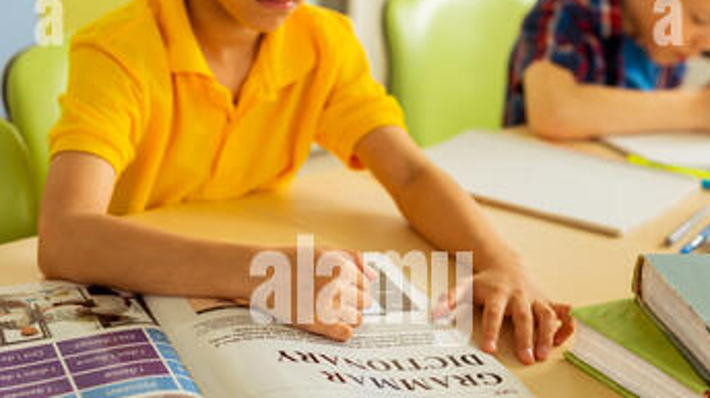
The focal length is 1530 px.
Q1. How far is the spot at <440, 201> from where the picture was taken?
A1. 114.4 cm

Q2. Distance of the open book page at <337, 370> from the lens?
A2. 89.4 cm

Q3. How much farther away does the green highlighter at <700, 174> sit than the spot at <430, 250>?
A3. 17.2 cm

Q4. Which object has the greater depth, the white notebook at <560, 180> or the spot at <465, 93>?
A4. the spot at <465, 93>

